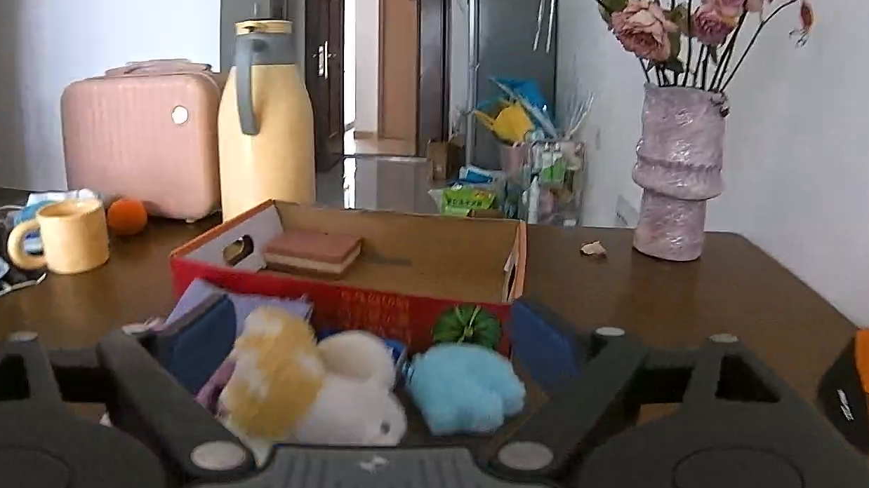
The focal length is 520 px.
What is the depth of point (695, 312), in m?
0.49
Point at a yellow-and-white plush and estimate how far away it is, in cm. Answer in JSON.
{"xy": [279, 376], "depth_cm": 27.6}
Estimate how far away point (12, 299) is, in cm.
49.5
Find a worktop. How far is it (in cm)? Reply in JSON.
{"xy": [690, 306], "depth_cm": 50.7}
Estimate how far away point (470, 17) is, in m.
3.11
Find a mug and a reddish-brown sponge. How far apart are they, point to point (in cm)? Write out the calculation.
Mug: pixel (69, 235), depth ~ 57.7 cm
Reddish-brown sponge: pixel (312, 253), depth ~ 61.3 cm
Offset in the image plane ~ 31.3 cm
Depth offset = 61.3 - 57.7 = 3.6 cm
Straight-line distance = sqrt(offset in the image plane**2 + depth offset**2) = sqrt(31.3**2 + 3.6**2) = 31.5 cm
